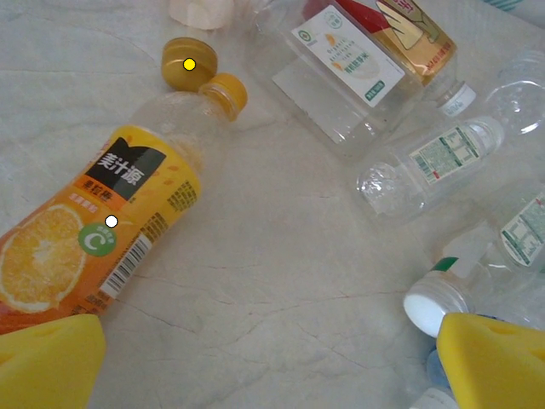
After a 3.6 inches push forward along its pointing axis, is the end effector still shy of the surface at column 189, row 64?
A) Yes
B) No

A

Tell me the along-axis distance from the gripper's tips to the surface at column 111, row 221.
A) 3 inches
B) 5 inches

A

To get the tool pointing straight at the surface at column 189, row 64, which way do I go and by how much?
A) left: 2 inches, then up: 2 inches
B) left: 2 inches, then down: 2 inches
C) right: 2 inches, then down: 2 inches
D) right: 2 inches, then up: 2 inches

A

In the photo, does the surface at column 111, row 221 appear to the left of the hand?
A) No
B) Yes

B

